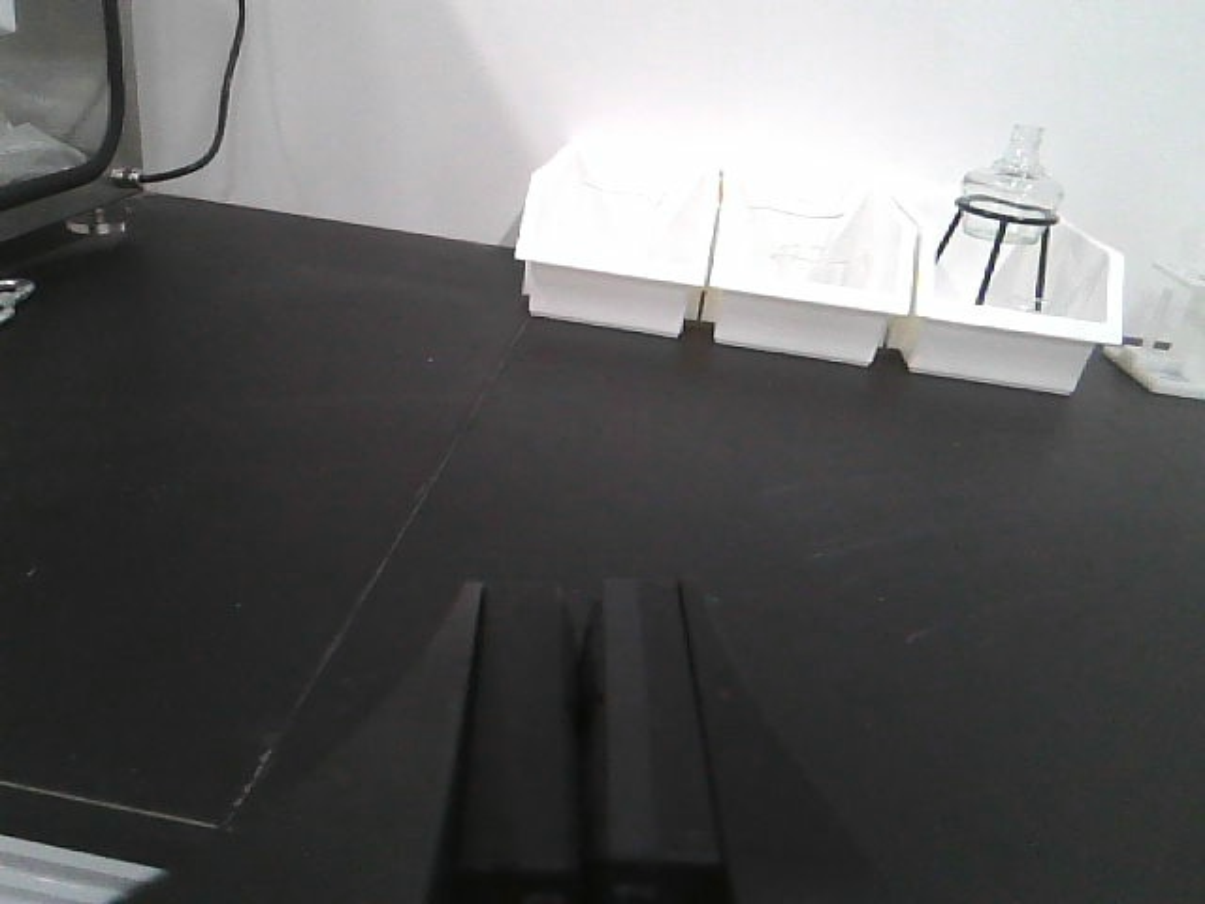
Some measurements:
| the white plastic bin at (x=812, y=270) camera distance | 33.8 in. |
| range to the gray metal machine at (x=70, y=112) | 32.9 in. |
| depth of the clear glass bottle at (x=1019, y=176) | 30.4 in. |
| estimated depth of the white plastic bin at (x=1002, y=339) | 29.6 in. |
